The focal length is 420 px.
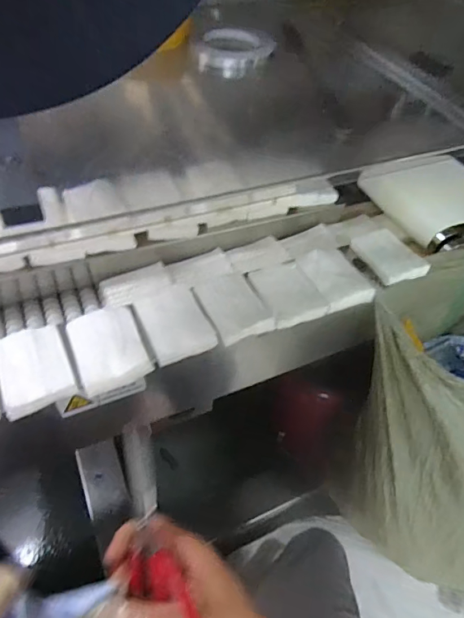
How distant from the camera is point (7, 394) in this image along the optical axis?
44.0 centimetres

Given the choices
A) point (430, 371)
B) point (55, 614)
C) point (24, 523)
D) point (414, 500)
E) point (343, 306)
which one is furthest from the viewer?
point (24, 523)

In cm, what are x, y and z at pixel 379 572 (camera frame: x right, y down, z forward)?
(40.5, 72.6, 116.7)

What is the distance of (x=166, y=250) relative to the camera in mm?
664

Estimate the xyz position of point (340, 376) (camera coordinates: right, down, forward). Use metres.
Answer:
(0.327, 0.203, 1.273)

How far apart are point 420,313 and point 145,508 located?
1.995 feet

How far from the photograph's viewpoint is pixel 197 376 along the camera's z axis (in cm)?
104.2

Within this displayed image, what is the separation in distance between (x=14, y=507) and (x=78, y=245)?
2.936 ft

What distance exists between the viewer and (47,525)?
3.999 ft

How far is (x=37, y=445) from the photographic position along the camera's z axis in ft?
3.827

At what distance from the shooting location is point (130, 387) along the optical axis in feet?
1.730

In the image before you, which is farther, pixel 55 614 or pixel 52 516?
pixel 52 516

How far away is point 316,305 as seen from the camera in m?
0.563

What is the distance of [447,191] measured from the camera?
0.855 metres

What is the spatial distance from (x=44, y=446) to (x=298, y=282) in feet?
3.136

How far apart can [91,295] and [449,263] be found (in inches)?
22.99

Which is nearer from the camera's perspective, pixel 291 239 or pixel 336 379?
pixel 291 239

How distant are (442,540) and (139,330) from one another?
80.1 centimetres

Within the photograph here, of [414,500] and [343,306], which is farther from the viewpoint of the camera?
[414,500]

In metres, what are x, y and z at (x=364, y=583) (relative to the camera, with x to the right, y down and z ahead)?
(0.361, 0.746, 1.149)

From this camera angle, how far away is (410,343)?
648mm

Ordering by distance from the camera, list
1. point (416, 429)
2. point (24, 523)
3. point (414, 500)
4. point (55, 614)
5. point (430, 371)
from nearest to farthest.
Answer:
1. point (55, 614)
2. point (430, 371)
3. point (416, 429)
4. point (414, 500)
5. point (24, 523)

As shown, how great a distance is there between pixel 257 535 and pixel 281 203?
0.995 metres
